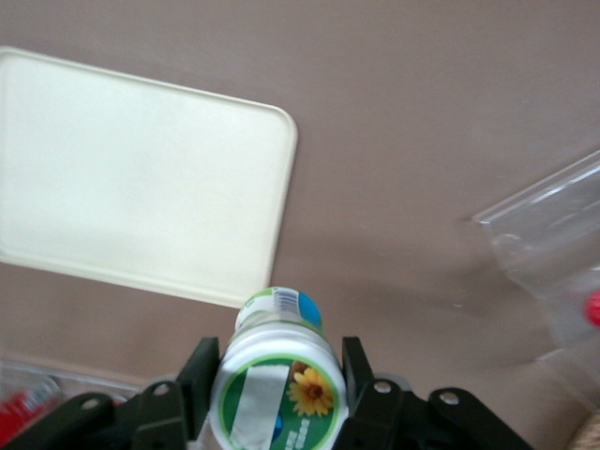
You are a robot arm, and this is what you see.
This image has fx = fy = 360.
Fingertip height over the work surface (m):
0.325
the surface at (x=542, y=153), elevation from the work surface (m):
0.000
